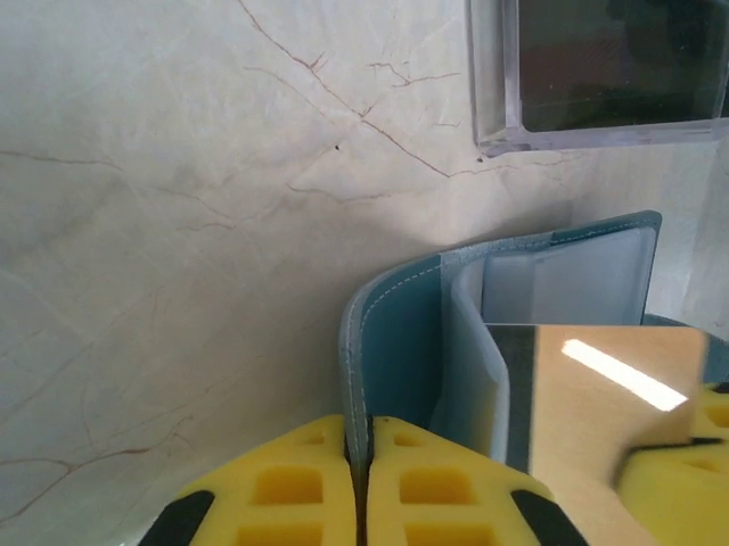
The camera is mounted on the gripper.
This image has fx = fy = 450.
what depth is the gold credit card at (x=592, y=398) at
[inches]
About 4.2 inches.
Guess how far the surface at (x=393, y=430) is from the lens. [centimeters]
Estimated at 8.2 centimeters.
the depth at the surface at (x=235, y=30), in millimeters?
It's about 72 millimeters away.
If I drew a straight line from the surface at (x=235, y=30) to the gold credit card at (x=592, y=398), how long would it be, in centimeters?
10.9 centimeters or so.
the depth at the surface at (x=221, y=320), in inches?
3.3 inches, roughly.
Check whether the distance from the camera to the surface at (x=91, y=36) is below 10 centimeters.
Yes.
